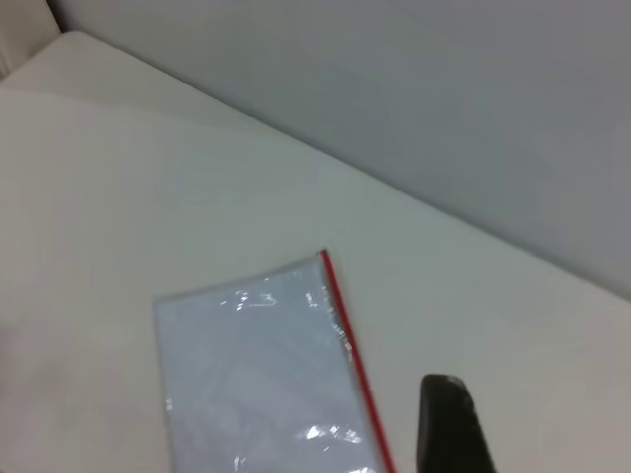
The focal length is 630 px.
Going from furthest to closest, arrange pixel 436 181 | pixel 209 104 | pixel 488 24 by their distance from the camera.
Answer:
pixel 209 104, pixel 436 181, pixel 488 24

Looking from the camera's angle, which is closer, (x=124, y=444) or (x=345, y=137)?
(x=124, y=444)

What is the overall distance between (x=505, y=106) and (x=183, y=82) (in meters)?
0.548

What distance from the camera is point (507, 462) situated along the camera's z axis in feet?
2.274

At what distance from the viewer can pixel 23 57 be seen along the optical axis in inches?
42.41

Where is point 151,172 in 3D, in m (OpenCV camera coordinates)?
(-0.238, -0.093, 0.926)

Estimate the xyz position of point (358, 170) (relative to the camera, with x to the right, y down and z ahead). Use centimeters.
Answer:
(6.2, -9.7, 92.5)

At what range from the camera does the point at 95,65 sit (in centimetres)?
105.4

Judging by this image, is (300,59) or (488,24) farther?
(300,59)

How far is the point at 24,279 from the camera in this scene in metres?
0.829

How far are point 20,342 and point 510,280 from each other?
617 mm

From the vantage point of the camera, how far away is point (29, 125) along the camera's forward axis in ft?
3.215

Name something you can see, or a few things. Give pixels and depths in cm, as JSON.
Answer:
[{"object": "bag", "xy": [261, 386], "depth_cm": 74.3}, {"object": "red zipper", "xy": [357, 358], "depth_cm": 76.0}]

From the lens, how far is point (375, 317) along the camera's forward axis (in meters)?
0.791

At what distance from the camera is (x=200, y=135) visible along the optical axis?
96.4 centimetres

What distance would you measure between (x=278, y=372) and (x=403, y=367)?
14.8 cm

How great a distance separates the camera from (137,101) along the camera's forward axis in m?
1.007

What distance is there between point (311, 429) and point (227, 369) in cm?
12.3
